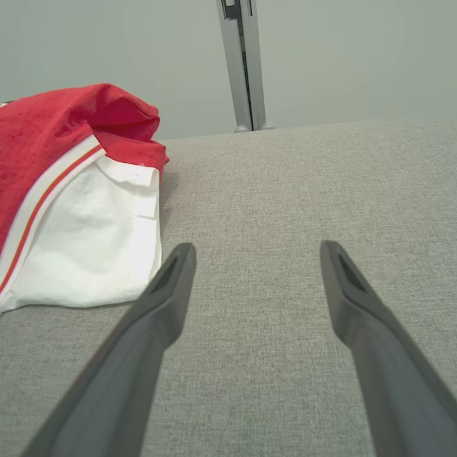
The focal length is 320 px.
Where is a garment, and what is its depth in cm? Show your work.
Location: (32, 170)
Opposite edges: (18, 100), (59, 304)
Apparent size = sqrt((59 - 18)^2 + (304 - 100)^2) = 208 px
Real size ≈ 15.8 cm
Depth = focal length * real size / apparent size = 320 * 15.8 / 208 = 24.3 cm
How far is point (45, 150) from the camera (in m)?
0.23
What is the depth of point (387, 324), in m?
0.07
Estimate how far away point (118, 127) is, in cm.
27.4
